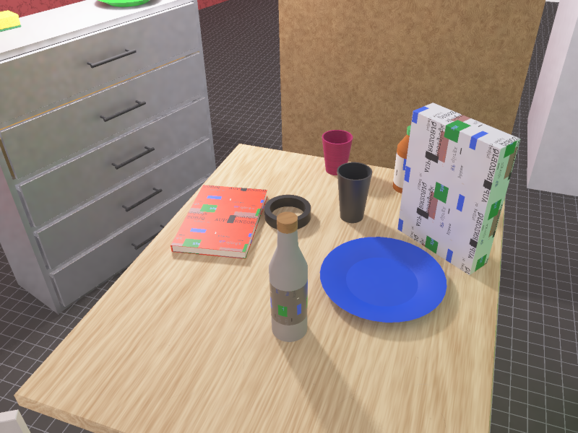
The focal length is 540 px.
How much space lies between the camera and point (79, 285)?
1811 mm

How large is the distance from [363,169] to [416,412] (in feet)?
1.682

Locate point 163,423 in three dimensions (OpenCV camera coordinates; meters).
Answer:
(-0.178, 0.295, 0.761)

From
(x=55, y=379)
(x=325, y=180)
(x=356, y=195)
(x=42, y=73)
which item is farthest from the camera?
(x=42, y=73)

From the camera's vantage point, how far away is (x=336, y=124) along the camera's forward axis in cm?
168.6

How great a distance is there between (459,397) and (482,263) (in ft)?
1.003

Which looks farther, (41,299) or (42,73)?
(41,299)

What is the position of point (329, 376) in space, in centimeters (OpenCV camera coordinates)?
(6.2, 24.6, 82.2)

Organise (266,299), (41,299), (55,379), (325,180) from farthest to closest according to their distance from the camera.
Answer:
(41,299) > (325,180) > (266,299) > (55,379)

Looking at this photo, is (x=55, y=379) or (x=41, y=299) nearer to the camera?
(x=55, y=379)

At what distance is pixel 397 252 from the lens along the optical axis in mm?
1040

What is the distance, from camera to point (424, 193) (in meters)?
1.012

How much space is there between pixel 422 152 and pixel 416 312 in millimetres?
290

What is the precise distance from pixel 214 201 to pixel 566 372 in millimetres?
1167

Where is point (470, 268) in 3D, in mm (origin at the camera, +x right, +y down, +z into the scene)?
(336, 97, 989)

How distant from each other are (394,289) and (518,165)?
1.828 metres

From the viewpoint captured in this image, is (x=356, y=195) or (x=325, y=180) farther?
(x=325, y=180)

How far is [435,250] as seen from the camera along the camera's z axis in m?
1.047

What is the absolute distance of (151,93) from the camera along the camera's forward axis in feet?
5.810

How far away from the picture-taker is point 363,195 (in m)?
1.091

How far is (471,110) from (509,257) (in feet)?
2.375

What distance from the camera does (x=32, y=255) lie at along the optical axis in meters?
1.663

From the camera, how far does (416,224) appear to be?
106.1 cm
